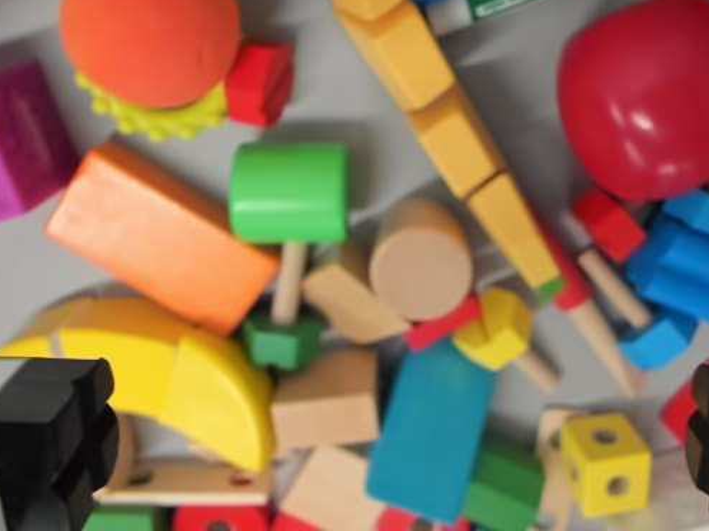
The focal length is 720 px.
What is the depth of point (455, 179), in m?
0.284
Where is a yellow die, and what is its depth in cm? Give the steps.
Position in the image: (606, 456)
Edge pixels: (566, 472), (651, 455)
Apparent size = √((651 - 566)² + (472 - 455)²) = 87 px
True size ≈ 4.1 cm
Depth = focal length · true size / apparent size = 720 · 4.1 / 87 = 33.9 cm
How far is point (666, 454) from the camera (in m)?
0.370
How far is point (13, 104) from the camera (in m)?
0.287
